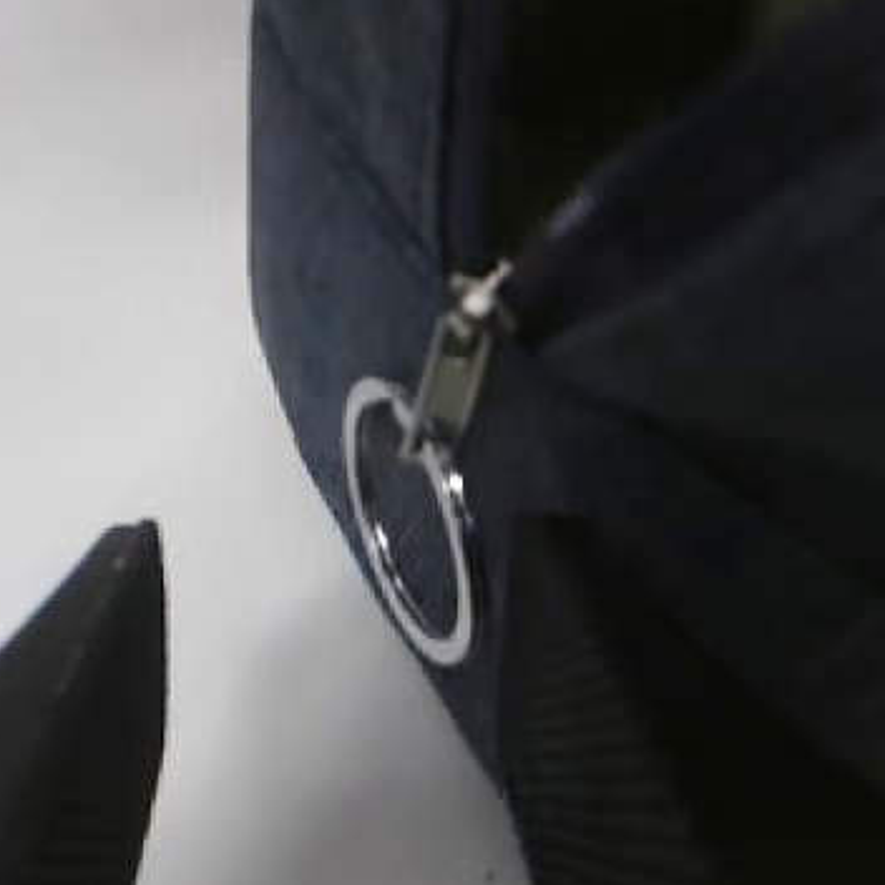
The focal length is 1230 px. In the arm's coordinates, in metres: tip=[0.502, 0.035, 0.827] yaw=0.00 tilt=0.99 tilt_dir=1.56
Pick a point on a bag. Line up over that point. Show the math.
Bag: at (740, 509)
Going straight down, the gripper lands at: (322, 771)
Error right in the image: about 0.032 m
Error up in the image: about -0.001 m
Image right, in the arm's axes = (cos(yaw), sin(yaw)) = (cos(0.00), sin(0.00)) = (1.000, 0.000)
Image up, in the arm's axes = (-sin(yaw), cos(yaw)) = (0.000, 1.000)
Move = error right * image right + error up * image up = 0.032 * (1.000, 0.000) + (-0.001) * (0.000, 1.000) = (0.032, -0.001) m
Goal = tip + move = (0.502, 0.035) + (0.032, -0.001) = (0.534, 0.034) m
Distance to move = sqrt(0.032^2 + (-0.001)^2) = 0.032 m
Already lined up (within 0.02 m)? 0.032 >= 0.02, so no
